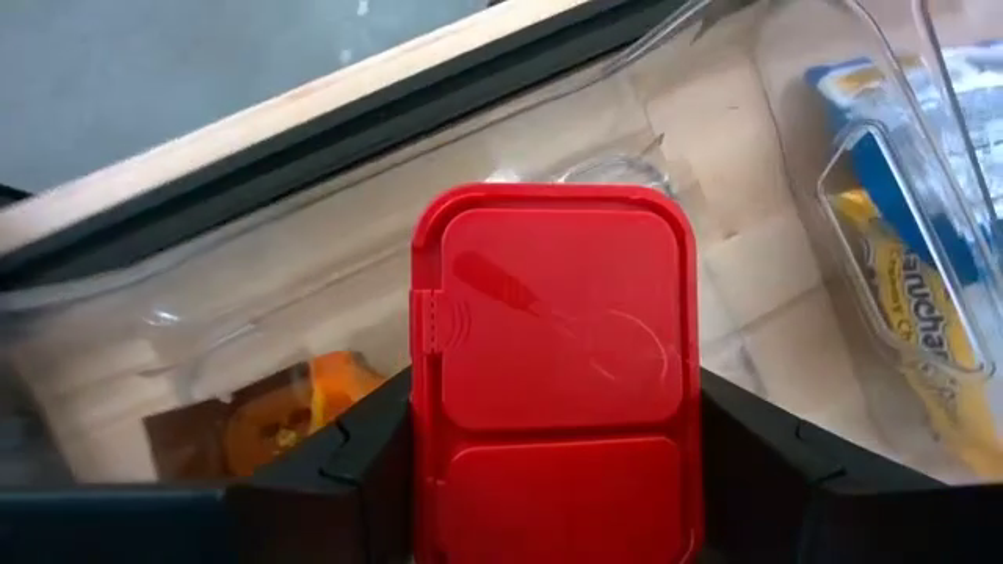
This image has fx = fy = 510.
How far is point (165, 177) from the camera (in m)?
0.193
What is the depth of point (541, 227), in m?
0.079
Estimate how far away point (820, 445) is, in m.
0.066
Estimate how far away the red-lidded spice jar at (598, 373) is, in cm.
8.2
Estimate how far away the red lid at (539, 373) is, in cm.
8.2
